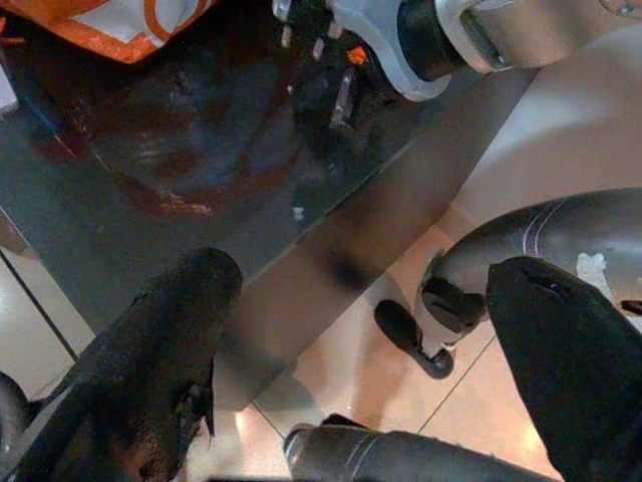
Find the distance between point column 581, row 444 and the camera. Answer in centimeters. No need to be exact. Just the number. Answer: 7
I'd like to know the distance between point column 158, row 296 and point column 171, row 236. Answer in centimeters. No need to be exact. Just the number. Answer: 20
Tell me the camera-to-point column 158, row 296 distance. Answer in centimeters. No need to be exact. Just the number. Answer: 7
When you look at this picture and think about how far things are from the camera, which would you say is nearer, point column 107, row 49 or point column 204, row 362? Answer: point column 204, row 362
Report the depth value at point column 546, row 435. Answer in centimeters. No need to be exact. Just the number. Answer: 7
